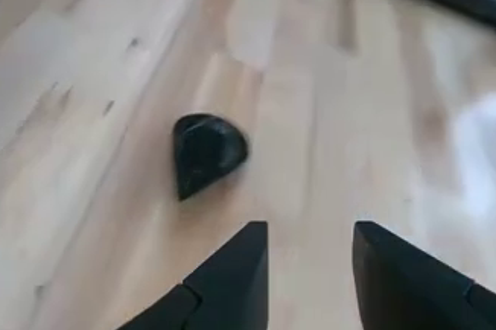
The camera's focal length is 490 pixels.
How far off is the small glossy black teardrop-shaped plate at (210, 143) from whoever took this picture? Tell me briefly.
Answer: Estimated at 30.0 cm.
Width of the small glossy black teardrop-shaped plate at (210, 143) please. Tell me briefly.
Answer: Looks like 4.5 cm.
